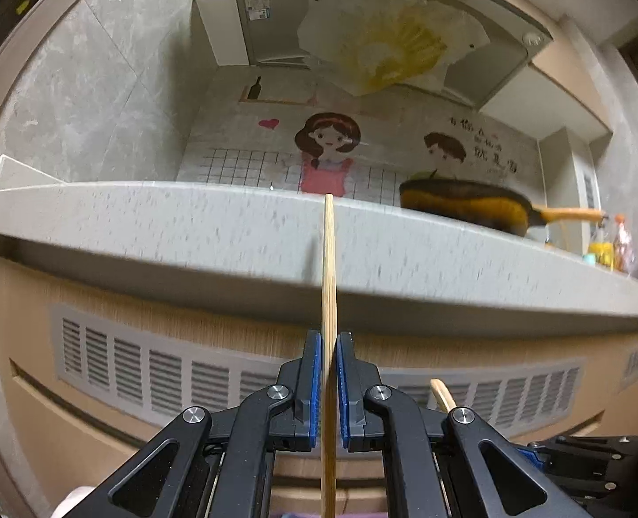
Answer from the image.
the grey speckled countertop at (x=193, y=228) range from camera	15 cm
